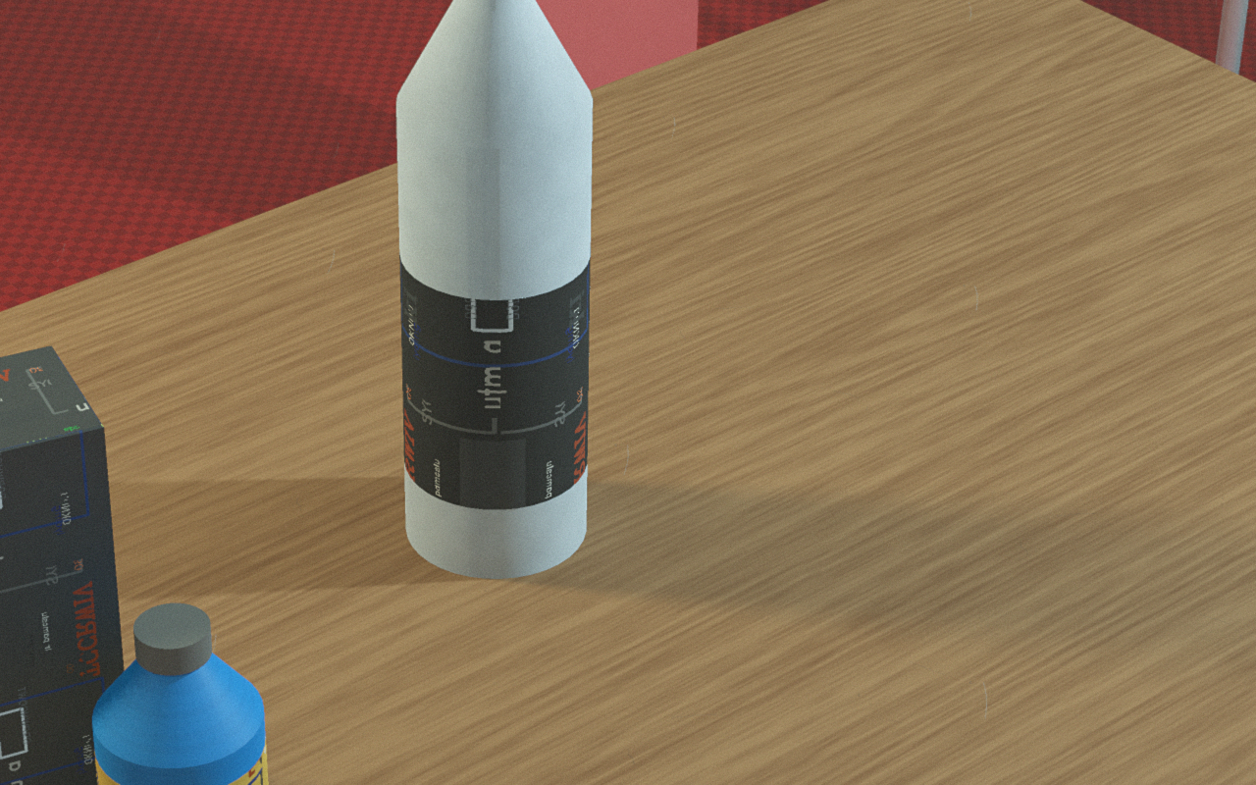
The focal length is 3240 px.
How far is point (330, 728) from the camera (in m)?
1.45
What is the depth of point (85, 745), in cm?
135.2
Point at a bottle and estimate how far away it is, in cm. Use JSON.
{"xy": [179, 710], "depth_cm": 126.7}
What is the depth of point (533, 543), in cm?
153.8
